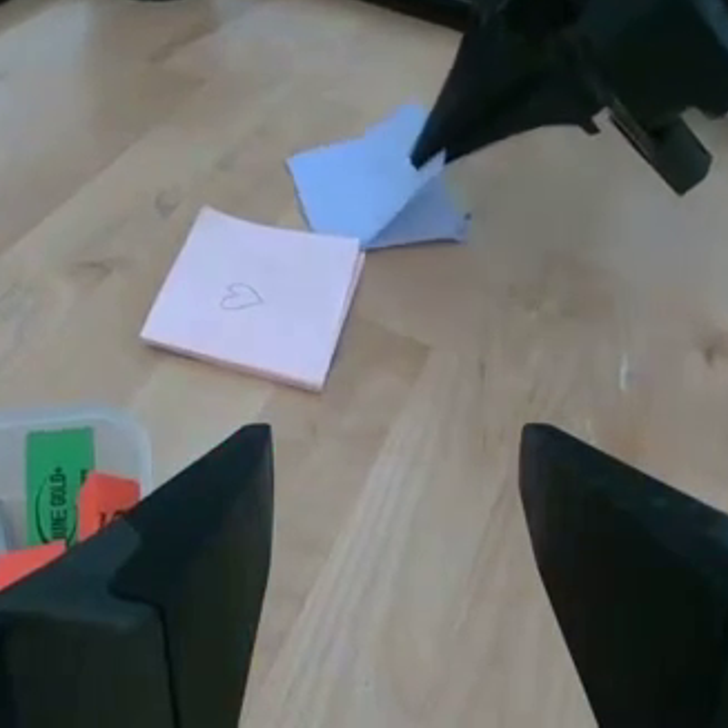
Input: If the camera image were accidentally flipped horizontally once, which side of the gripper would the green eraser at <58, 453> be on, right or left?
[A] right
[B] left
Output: A
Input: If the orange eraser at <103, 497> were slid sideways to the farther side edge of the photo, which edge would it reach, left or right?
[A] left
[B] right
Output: B
